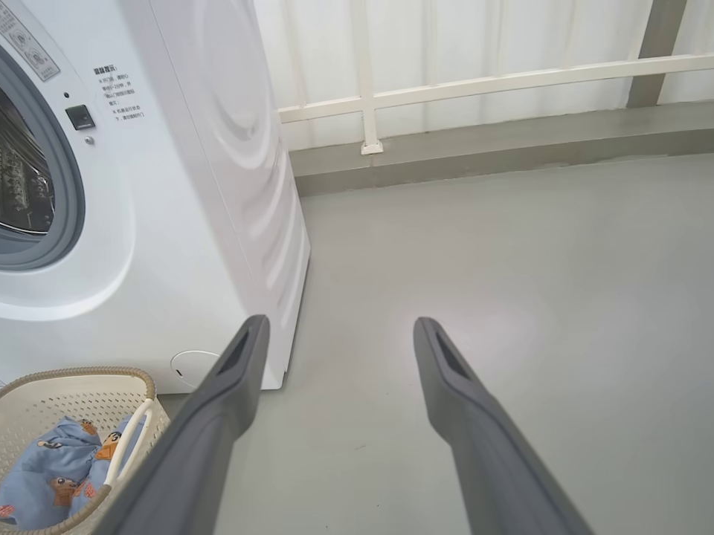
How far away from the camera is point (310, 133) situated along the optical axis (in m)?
1.24

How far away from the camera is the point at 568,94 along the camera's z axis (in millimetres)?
1203

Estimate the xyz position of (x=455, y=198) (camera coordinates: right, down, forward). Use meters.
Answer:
(0.271, -0.191, 1.044)

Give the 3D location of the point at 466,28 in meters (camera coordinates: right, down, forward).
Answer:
(0.302, -0.658, 1.025)

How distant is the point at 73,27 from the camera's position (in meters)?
0.27

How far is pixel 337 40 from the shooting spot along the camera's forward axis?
103.6 centimetres

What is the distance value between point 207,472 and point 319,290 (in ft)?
2.43

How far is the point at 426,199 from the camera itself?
1058 millimetres

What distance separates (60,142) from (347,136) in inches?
38.67

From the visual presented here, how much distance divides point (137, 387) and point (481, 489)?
0.57m

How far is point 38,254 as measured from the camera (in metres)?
0.43

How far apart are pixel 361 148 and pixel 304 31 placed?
36.5 centimetres

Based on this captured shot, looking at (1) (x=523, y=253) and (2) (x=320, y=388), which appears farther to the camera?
(1) (x=523, y=253)

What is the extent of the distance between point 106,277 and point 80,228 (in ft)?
0.23

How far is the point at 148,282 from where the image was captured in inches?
17.26

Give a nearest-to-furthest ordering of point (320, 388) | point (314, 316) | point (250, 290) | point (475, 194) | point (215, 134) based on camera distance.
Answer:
point (215, 134)
point (250, 290)
point (320, 388)
point (314, 316)
point (475, 194)

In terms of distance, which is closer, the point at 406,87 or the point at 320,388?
the point at 320,388

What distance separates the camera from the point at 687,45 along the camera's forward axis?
981 millimetres

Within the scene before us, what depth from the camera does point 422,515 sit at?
0.44m

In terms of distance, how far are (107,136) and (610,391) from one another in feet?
2.31

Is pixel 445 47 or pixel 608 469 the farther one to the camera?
pixel 445 47

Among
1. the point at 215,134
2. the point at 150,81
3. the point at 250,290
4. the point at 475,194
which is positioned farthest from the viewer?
the point at 475,194

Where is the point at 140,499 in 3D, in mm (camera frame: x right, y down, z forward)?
(-33, 36, 54)
